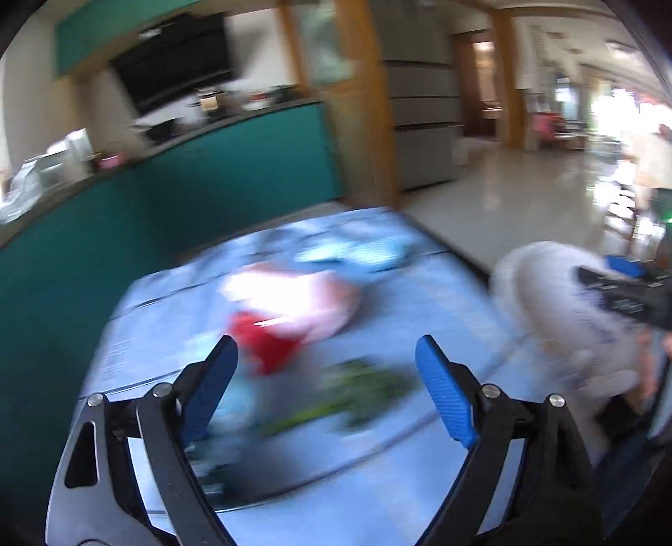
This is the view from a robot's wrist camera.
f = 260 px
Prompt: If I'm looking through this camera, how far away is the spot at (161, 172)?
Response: Approximately 51.4 inches.

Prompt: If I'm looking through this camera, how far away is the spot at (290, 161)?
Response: Approximately 62.1 inches.

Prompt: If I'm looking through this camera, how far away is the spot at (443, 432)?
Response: Approximately 5.8 inches.

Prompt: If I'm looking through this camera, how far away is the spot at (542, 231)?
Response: Approximately 43.7 inches.

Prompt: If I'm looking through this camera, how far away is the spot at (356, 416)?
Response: Approximately 6.6 inches.

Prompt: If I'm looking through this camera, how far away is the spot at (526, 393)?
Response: Approximately 5.7 inches.

